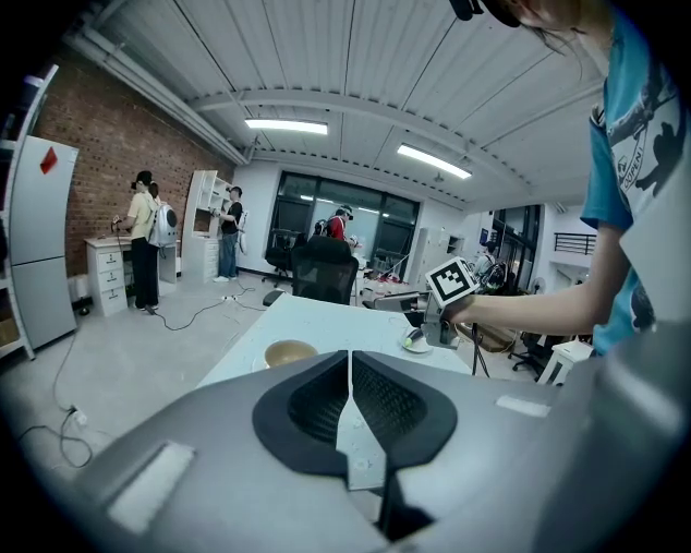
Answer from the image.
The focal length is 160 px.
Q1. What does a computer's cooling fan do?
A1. It moves air over or away from hot parts to keep the computer from overheating.

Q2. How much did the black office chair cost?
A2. The photo can't tell me that.

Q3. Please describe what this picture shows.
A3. A wide-angle view past a gripper's dark jaws shows a table with a tan bowl and a small white dish, a person in a blue shirt holding a device with a black-and-white square marker, and other people working in a room with a brick wall.

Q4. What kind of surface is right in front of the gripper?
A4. It is a pale, light-coloured tabletop.

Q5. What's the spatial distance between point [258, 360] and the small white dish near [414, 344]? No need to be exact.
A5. approx. 0.5 m

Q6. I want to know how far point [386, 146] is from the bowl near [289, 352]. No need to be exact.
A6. approx. 3.2 m

